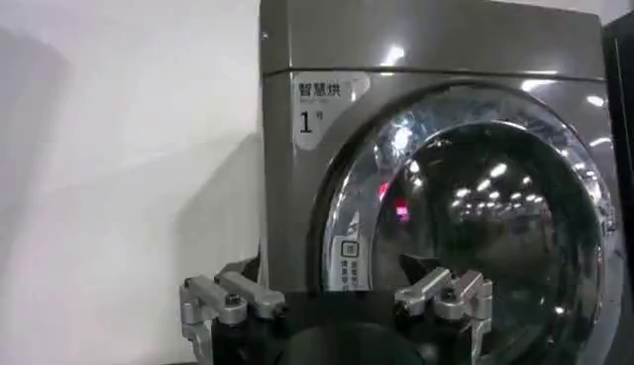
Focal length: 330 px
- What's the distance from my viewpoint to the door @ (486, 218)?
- Somewhere near 58.6 centimeters.
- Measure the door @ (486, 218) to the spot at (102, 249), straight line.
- They're about 127.3 centimeters apart.
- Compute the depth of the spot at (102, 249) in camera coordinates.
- Roughly 120.1 centimeters.
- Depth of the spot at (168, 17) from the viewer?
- Looks like 136.1 centimeters.
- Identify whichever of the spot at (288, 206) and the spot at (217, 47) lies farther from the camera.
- The spot at (217, 47), I'd say.
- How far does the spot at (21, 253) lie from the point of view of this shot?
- It's roughly 114.6 centimeters from the lens.
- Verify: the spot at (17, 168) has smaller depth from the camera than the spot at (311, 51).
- No
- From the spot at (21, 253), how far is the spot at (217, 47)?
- Approximately 106.1 centimeters.
